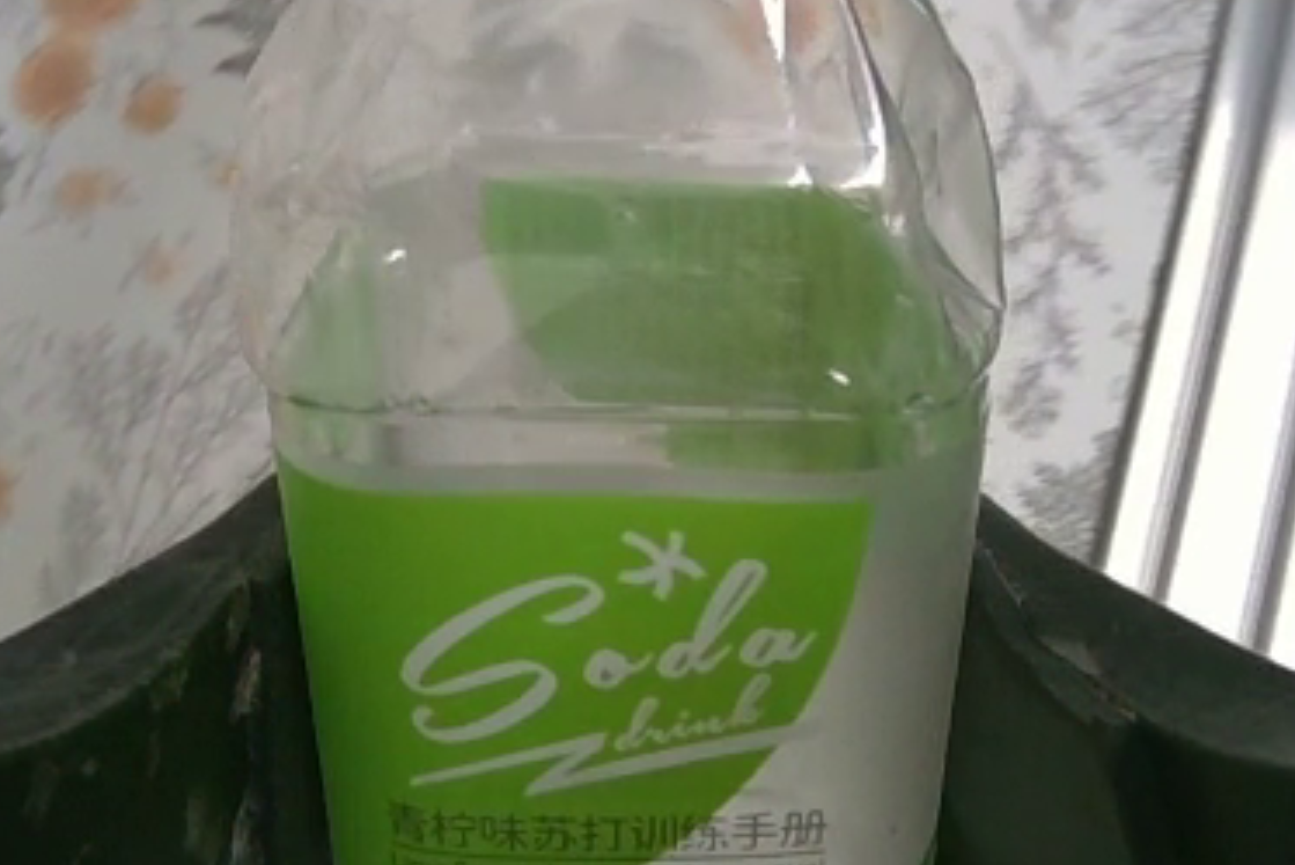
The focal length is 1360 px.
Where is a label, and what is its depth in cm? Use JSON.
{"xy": [637, 731], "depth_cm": 9.1}
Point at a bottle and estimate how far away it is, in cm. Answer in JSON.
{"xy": [619, 248], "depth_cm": 8.2}
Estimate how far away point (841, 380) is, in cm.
8.4
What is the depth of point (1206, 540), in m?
0.391
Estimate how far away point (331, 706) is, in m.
0.096
